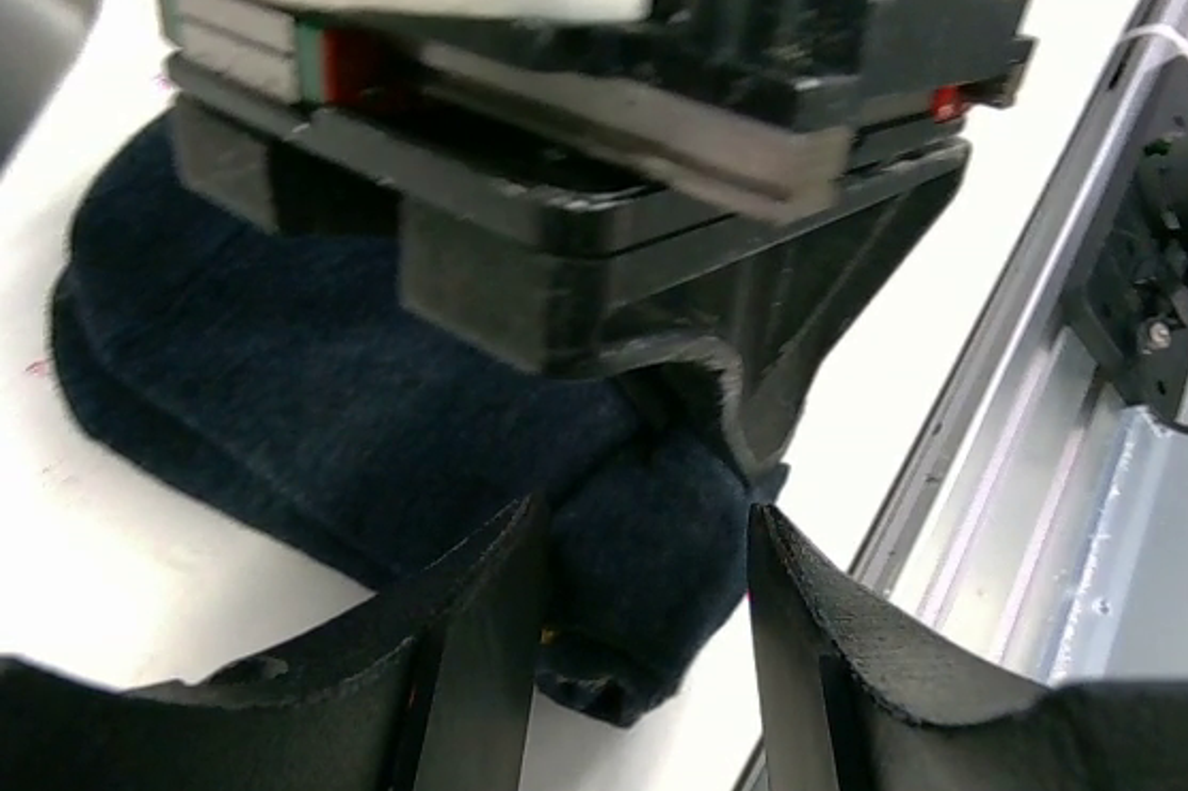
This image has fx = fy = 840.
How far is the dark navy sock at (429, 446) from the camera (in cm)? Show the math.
Physical span ≈ 13.2 cm
Opposite edges: (71, 245), (728, 613)
Span in pixels = √((728 − 71)² + (613 − 245)²) = 753 px
Distance = focal length × physical span ÷ span in pixels = 840 × 13.2 ÷ 753 = 14.7 cm
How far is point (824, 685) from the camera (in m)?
0.074
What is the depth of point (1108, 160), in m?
0.350
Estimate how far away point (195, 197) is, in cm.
14.7
